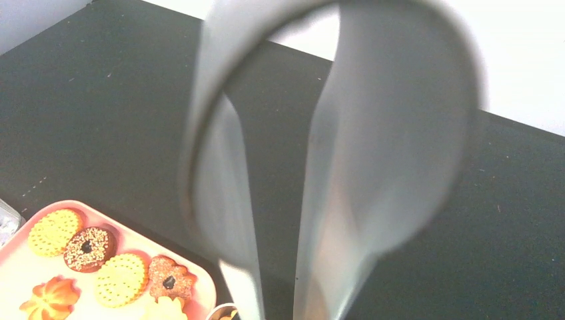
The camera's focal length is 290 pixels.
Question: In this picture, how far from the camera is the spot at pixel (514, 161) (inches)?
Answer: 14.5

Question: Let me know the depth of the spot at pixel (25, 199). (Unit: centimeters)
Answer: 32.5

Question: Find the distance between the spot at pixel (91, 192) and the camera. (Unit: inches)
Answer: 13.0

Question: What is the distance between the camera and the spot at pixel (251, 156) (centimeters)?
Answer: 36.4

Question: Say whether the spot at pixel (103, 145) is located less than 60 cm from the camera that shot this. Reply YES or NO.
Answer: YES

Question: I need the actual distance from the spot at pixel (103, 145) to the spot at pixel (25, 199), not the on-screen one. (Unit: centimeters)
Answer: 9.9

